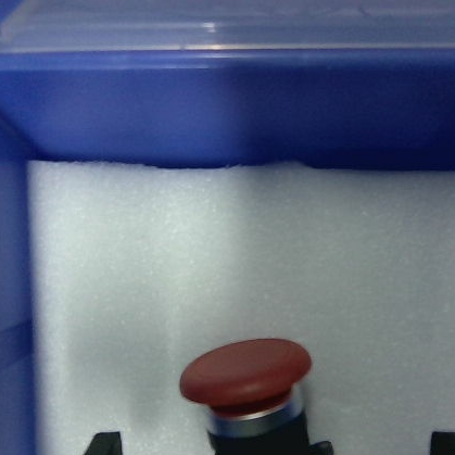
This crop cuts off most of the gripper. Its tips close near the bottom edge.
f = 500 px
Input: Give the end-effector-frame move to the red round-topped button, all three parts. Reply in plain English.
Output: In the end effector's own frame, reaching the red round-topped button takes a move of 10 millimetres left, 26 millimetres up and 11 millimetres back.
